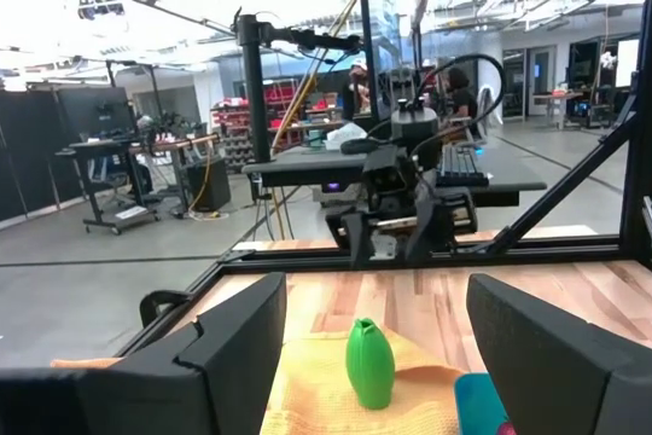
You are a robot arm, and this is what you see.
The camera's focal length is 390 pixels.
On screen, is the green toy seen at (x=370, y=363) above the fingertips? no
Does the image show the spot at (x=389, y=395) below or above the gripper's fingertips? below
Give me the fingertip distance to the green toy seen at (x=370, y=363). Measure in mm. 298
